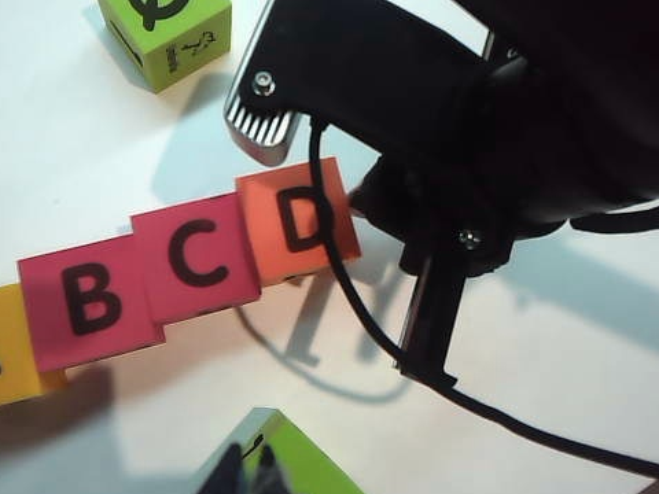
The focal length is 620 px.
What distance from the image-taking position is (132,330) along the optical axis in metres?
0.28

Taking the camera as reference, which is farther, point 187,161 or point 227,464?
point 187,161

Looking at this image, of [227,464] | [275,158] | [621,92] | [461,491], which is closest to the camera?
[227,464]

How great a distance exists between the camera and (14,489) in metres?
0.30

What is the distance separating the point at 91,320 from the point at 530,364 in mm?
235

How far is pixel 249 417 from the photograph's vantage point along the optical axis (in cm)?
32.6

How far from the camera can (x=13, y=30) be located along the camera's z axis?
0.34 meters

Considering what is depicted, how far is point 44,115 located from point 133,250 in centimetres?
11.2

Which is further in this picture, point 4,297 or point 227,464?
point 4,297

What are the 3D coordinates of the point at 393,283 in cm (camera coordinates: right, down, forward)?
(3.6, 2.0, 35.1)

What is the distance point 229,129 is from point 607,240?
0.859ft

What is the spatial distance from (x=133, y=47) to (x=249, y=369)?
17.7 centimetres

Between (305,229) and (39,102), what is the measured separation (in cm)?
17.5

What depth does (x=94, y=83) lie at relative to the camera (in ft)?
1.12

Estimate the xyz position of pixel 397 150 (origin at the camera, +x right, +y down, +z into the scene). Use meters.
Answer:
(0.023, -0.032, 0.207)

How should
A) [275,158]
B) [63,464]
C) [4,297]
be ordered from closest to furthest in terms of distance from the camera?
[275,158], [4,297], [63,464]

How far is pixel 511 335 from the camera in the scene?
1.172 ft

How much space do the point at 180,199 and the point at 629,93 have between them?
24.8cm

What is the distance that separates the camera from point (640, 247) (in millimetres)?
379

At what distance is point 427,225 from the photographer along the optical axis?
0.22 m

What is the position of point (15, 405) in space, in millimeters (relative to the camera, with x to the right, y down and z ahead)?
(-156, 79, 310)

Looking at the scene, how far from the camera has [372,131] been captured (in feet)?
0.67

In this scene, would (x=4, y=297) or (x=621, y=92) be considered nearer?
(x=621, y=92)
